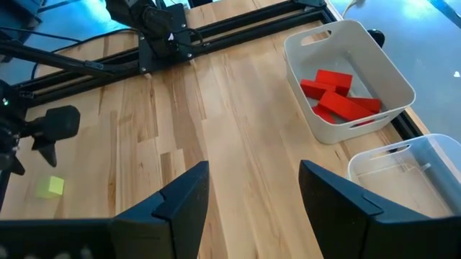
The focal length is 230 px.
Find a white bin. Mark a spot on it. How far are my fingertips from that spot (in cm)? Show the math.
Where the fingertips would meet: at (257, 169), depth ≈ 10.9 cm
White bin: at (348, 53), depth ≈ 45.3 cm
Forward = object depth - fingertip depth = 45.3 - 10.9 = 34.4 cm
Right of the fingertips ≈ 21.0 cm
Down from the fingertips ≈ -16.6 cm
Distance = √(forward² + right² + down²) = √(34.4² + 21.0² + (-16.6)²) = 43.6 cm
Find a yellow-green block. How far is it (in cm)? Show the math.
Pixel: (50, 186)
Edges: (50, 176), (50, 198)
Span in pixels = 198 - 176 = 22 px
True span ≈ 3.9 cm
Depth = focal length × true span / span in pixels = 230 × 3.9 / 22 = 40.8 cm
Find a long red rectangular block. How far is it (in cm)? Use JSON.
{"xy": [314, 89], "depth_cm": 41.6}
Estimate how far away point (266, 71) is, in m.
0.491
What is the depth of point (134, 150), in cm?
45.1
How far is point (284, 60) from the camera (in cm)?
49.7
